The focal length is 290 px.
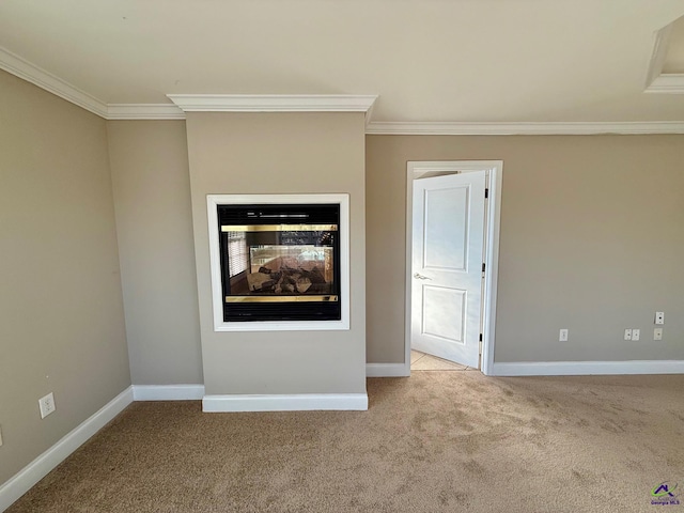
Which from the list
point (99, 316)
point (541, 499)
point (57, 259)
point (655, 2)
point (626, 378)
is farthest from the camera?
point (626, 378)

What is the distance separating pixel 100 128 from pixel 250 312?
1786mm

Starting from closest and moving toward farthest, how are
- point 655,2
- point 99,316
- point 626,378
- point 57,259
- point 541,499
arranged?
point 655,2, point 541,499, point 57,259, point 99,316, point 626,378

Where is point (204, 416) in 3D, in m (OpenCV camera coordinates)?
(-1.06, 1.23, 2.22)

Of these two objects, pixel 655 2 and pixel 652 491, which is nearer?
pixel 655 2

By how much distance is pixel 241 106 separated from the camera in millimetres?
2031

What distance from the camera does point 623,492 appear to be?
1.57 m

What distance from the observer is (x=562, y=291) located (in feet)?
8.96

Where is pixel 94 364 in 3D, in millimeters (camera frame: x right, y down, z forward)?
(-1790, 785, 2082)

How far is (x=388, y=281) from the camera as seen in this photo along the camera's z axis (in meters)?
2.72

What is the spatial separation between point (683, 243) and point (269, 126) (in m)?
3.80

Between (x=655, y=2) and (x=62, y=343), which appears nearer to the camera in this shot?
(x=655, y=2)

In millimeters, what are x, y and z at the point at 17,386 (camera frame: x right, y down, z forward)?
(-1789, 716, 1587)

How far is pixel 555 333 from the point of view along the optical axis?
277 cm

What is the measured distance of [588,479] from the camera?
164 centimetres

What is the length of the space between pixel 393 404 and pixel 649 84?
114 inches

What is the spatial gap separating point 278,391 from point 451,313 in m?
1.91

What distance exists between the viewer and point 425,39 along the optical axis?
57.6 inches

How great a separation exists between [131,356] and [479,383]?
307 centimetres

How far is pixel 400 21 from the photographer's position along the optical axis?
1346mm

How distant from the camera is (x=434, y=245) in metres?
3.10

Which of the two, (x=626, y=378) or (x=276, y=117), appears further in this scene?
(x=626, y=378)

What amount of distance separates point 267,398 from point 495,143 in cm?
293
